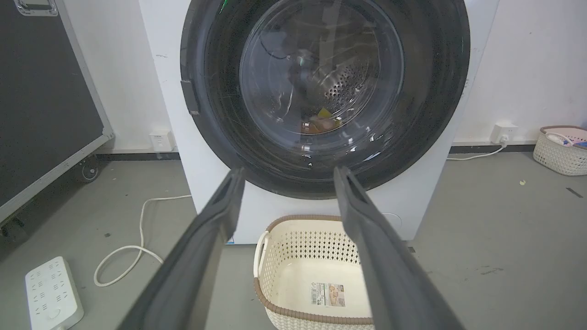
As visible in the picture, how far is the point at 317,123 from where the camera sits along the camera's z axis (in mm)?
509

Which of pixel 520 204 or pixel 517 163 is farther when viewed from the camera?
pixel 517 163

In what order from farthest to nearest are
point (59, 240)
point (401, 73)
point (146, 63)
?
point (146, 63) > point (59, 240) > point (401, 73)

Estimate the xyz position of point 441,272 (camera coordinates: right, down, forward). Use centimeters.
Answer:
(41.5, 31.3, 60.7)

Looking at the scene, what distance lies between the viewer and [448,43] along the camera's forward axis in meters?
0.361

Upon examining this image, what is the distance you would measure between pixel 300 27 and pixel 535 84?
125.5 cm

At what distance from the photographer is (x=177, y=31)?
0.382m

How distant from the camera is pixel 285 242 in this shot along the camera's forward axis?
0.612 m

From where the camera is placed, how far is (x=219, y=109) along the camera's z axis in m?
0.430

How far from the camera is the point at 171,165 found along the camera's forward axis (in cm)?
113.1

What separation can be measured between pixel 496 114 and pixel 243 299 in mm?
1341

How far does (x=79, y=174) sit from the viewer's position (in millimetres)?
982

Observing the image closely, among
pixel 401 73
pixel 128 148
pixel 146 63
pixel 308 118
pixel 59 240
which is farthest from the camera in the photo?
pixel 128 148

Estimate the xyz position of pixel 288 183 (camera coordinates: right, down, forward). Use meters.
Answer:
(-0.008, 0.054, 0.502)

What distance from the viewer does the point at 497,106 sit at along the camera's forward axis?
1.026 meters

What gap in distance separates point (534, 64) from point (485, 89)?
229 millimetres

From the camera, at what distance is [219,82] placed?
0.413 metres

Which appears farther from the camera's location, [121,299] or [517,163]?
[517,163]

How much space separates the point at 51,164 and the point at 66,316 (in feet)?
1.900

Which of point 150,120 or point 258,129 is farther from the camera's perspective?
point 150,120

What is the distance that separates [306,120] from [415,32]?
25.6cm

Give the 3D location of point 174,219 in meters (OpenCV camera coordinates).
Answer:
(-0.424, 0.217, 0.804)

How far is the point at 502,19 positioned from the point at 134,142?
1.737 m
